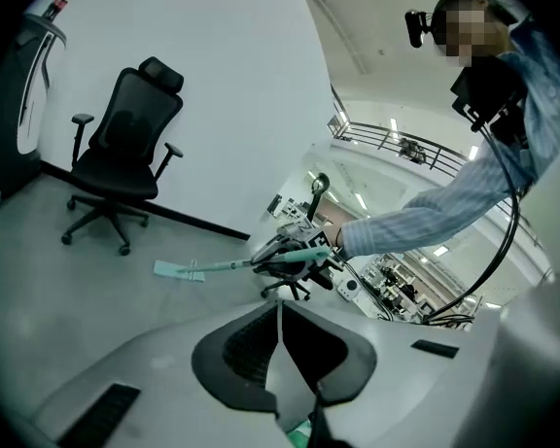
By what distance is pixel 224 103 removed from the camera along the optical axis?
3.252 feet

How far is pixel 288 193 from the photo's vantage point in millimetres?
5227

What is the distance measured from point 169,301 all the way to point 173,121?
1.29m

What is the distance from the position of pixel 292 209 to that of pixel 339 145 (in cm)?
291.4

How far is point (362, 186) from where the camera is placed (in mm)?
4248

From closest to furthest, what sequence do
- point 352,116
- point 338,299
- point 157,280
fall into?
point 157,280, point 338,299, point 352,116

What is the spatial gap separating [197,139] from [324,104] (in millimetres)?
1419

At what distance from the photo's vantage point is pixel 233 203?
1587 mm

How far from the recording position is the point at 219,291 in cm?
97.7

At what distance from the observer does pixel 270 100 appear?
1154 millimetres

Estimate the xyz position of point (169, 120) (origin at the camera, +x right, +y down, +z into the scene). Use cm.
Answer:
(-81.2, -78.6, 80.9)

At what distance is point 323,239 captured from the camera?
1.028 ft

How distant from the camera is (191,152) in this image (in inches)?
42.64

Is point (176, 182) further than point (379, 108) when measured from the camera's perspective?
No

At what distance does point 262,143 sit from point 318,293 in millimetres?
1953

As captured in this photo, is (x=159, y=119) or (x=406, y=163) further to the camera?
(x=406, y=163)

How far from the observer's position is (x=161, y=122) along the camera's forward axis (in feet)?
2.52

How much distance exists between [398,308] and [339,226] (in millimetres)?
3004

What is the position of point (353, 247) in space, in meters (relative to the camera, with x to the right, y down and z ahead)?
(0.162, 0.051, 0.303)

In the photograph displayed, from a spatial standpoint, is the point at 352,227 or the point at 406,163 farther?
the point at 406,163

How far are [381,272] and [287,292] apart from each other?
191.9 centimetres

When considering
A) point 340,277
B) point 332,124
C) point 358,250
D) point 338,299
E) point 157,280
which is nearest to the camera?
point 358,250

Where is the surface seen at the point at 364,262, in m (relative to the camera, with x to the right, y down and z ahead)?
(1.507, 0.685, 2.378)
